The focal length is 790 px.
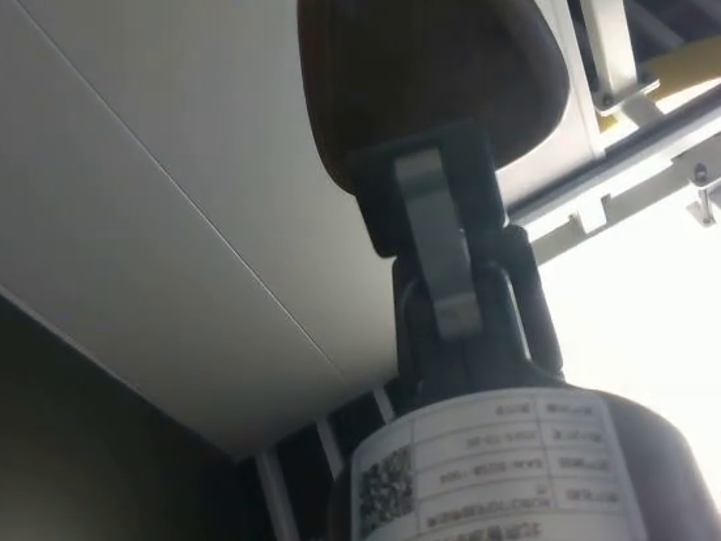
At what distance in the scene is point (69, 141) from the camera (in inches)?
56.84

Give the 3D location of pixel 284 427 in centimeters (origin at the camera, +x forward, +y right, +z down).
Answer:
(214.7, -20.7, 42.6)

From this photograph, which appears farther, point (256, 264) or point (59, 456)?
point (256, 264)

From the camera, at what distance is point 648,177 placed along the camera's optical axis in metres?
1.82

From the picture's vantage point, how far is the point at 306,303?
1864mm

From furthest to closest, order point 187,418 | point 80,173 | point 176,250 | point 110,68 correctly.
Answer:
point 187,418, point 176,250, point 80,173, point 110,68

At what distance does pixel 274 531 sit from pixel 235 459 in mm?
249

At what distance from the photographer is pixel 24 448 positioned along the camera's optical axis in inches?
56.96

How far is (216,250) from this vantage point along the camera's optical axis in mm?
1691

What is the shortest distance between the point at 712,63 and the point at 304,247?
3.684ft

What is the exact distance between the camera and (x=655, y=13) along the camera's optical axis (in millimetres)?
2262

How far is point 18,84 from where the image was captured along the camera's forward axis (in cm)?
135.0

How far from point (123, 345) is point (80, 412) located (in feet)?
0.63

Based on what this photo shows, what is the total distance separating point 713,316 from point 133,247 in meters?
1.23

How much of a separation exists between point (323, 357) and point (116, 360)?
0.50 metres

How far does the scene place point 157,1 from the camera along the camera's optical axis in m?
1.32

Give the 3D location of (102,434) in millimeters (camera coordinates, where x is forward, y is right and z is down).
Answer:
(1686, -547, 348)

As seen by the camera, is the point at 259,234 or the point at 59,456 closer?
the point at 59,456

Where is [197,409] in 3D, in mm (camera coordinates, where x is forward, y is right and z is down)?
(1999, -410, 351)

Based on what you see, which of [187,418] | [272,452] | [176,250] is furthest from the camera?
[272,452]

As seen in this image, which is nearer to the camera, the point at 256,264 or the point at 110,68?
the point at 110,68

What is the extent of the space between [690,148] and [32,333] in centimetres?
147.8

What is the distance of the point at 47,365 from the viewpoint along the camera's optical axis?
1.64m
